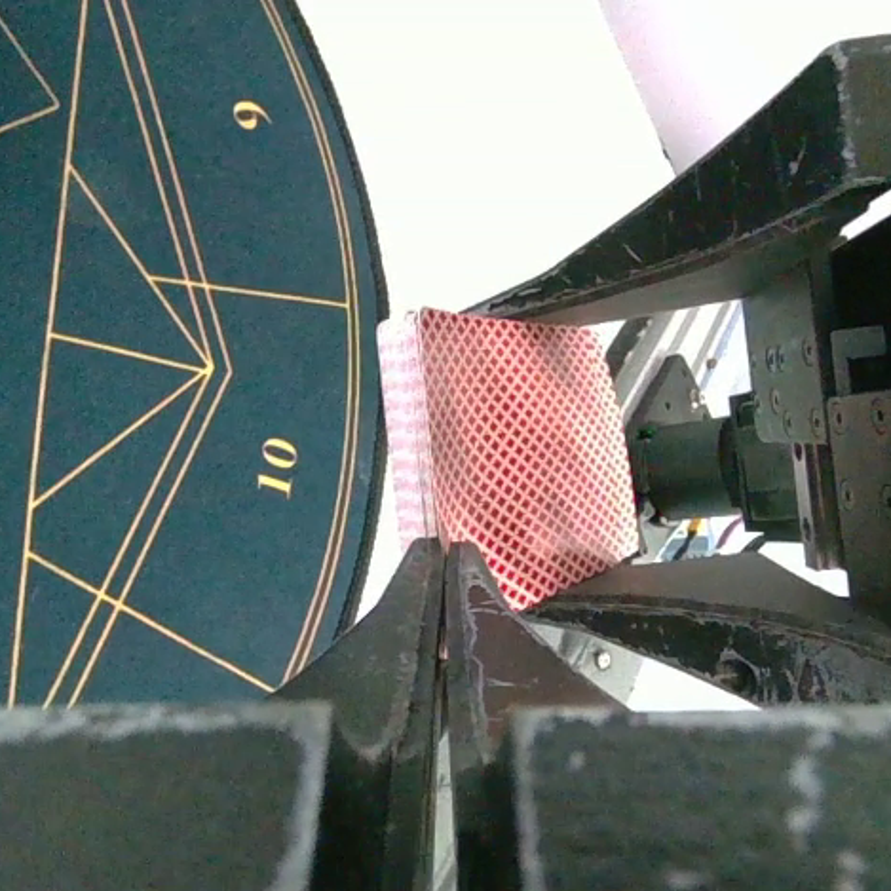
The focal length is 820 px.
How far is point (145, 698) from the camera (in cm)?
27.9
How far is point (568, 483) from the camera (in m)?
0.20
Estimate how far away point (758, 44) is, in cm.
61.2
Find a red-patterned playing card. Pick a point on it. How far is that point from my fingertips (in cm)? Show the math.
Where the fingertips would meet: pixel (442, 555), depth ≈ 14.9 cm
Red-patterned playing card: pixel (508, 456), depth ≈ 17.7 cm
Forward = object depth - fingertip depth = 17.7 - 14.9 = 2.8 cm
Right of the fingertips ≈ 1.4 cm
Down from the fingertips ≈ -1.8 cm
Total distance = sqrt(forward^2 + right^2 + down^2) = sqrt(2.8^2 + 1.4^2 + (-1.8)^2) = 3.6 cm
